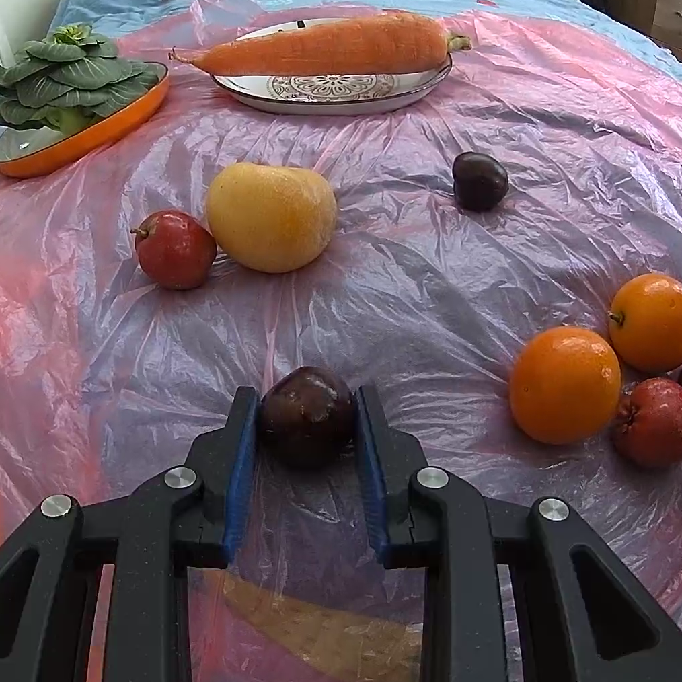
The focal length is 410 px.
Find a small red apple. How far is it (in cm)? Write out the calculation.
Position in the image: (176, 250)
Endpoints: (146, 276), (202, 225)
Span in the image = sqrt((202 - 146)^2 + (276 - 225)^2) = 76 px
True span: about 3.0 cm
Distance from the camera = focal length * true span / span in the image = 410 * 3.0 / 76 = 16.2 cm
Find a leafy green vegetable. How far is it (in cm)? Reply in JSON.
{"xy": [68, 79], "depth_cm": 24.2}
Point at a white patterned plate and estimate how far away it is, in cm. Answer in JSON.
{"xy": [334, 92], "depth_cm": 25.2}
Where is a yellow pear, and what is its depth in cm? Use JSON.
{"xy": [272, 216], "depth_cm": 15.0}
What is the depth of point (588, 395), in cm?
9.8
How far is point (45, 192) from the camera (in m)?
0.212
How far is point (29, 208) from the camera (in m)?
0.198
